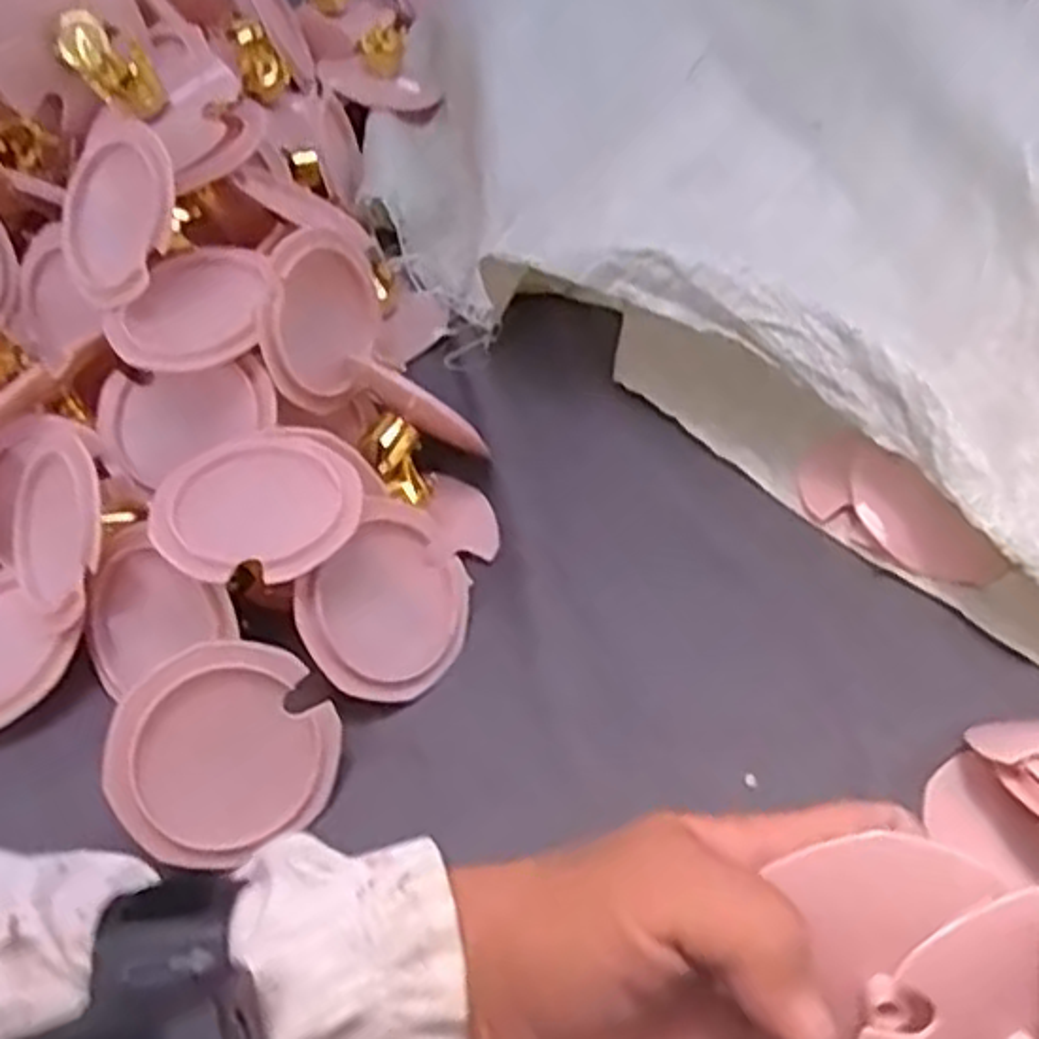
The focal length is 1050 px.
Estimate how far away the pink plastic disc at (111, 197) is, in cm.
45.1
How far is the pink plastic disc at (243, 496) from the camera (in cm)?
39.5
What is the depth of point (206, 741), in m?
0.353
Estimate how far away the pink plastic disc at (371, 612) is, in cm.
40.8
